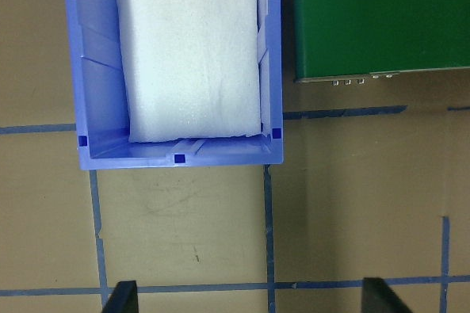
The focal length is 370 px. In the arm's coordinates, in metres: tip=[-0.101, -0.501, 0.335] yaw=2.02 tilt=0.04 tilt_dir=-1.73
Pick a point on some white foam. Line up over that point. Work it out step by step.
White foam: at (189, 17)
Spot straight below the gripper: (238, 177)
Gap right in the image ≈ -0.056 m
Gap up in the image ≈ 0.201 m
Image right, in the arm's axes = (cos(yaw), sin(yaw)) = (cos(2.02), sin(2.02)) = (-0.434, 0.901)
Image up, in the arm's axes = (-sin(yaw), cos(yaw)) = (-0.901, -0.434)
Move = gap right × image right + gap up × image up = -0.056 × (-0.434, 0.901) + 0.201 × (-0.901, -0.434) = (-0.157, -0.138) m
Target = tip + move = (-0.101, -0.501) + (-0.157, -0.138) = (-0.258, -0.639) m
Length of the move = √((-0.157)² + (-0.138)²) = 0.209 m
Already lined up (within 0.02 m)? 0.209 ≥ 0.02, so no
